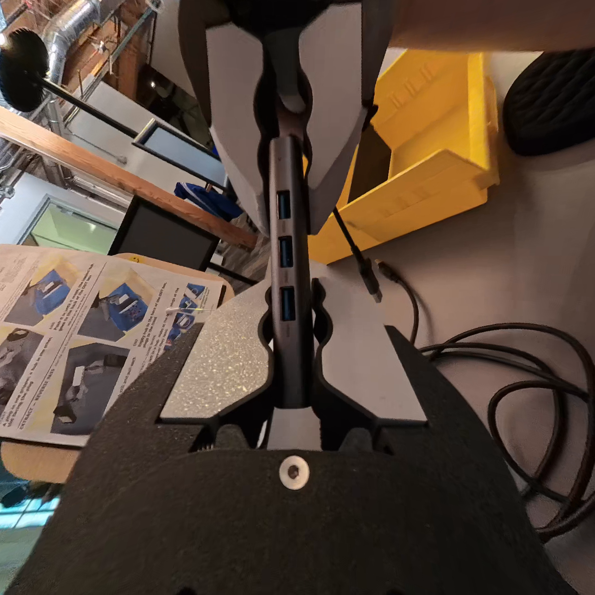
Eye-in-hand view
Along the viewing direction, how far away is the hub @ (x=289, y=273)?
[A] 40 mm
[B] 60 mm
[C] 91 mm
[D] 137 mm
[C]
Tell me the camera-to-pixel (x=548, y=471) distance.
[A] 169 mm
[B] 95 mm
[A]
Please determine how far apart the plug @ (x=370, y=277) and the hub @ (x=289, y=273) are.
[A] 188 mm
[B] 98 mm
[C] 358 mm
[A]
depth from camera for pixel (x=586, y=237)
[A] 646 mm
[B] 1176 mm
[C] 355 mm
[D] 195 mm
[D]
